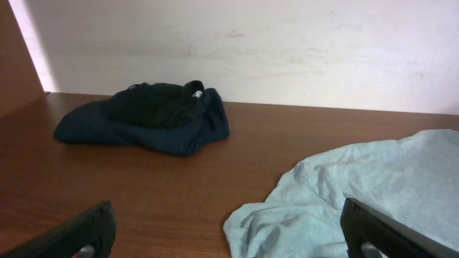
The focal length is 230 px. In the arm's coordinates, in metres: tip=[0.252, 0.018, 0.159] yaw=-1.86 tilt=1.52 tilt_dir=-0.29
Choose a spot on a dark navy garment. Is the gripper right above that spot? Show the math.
Dark navy garment: pixel (87, 127)
Spot straight below the gripper: below the image
Gap right in the image ≈ -0.249 m
Gap up in the image ≈ 0.292 m
Image right, in the arm's axes = (cos(yaw), sin(yaw)) = (cos(-1.86), sin(-1.86)) = (-0.285, -0.958)
Image up, in the arm's axes = (-sin(yaw), cos(yaw)) = (0.958, -0.285)
Move = gap right × image right + gap up × image up = -0.249 × (-0.285, -0.958) + 0.292 × (0.958, -0.285) = (0.351, 0.155) m
Target = tip + move = (0.252, 0.018) + (0.351, 0.155) = (0.603, 0.173) m
Length of the move = √(0.351² + 0.155²) = 0.384 m
Lined up (within 0.02 m)? 0.384 ≥ 0.02, so no
